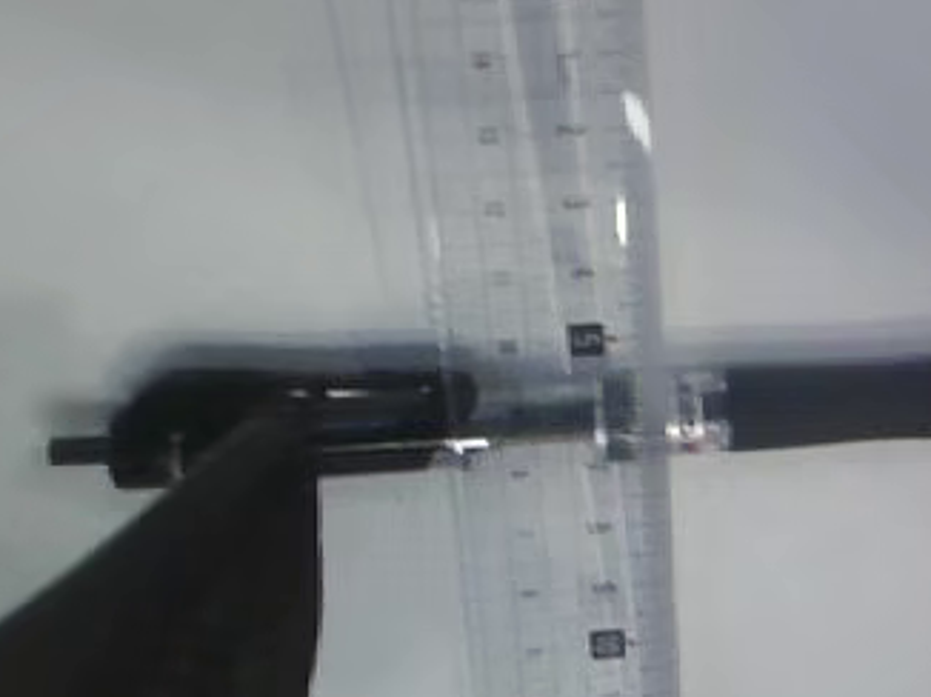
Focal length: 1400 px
If a robot asked for the item further right, in the camera's view, chose wrongly, which did it take, the black pen at (372, 421) or the ruler at (518, 32)? -> the black pen
If you cropped inward from the left edge of this photo, which would be cut off first, the black pen at (372, 421) or the ruler at (518, 32)? -> the black pen
